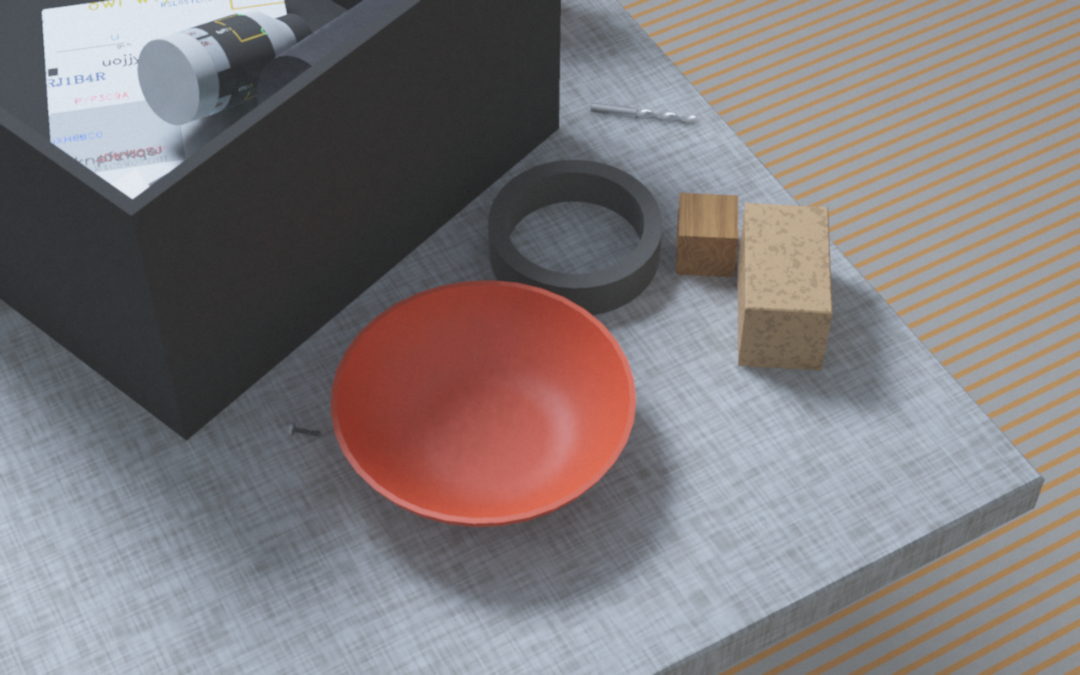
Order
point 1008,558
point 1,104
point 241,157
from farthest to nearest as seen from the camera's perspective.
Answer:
1. point 1008,558
2. point 1,104
3. point 241,157

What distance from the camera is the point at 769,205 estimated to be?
3.293 ft

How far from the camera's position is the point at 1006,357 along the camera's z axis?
1811 millimetres

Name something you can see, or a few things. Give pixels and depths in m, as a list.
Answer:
- cube [707, 234]: 1.012 m

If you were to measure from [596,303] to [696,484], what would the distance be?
0.402ft

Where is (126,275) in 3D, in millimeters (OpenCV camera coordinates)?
(-194, -29, 880)

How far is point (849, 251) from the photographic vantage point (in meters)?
1.90

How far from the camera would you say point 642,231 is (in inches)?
40.99

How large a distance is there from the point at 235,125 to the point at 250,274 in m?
0.09

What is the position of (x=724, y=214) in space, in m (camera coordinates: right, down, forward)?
(0.101, -0.067, 1.022)

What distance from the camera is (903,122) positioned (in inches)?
79.33

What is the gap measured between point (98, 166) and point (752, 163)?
1.228ft

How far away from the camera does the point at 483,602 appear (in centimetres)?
90.4

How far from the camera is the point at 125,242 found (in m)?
0.86

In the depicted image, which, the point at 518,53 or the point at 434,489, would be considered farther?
the point at 518,53

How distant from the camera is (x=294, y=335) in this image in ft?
3.26

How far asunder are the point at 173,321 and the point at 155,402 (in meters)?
0.08

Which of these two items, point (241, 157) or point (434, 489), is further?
point (434, 489)
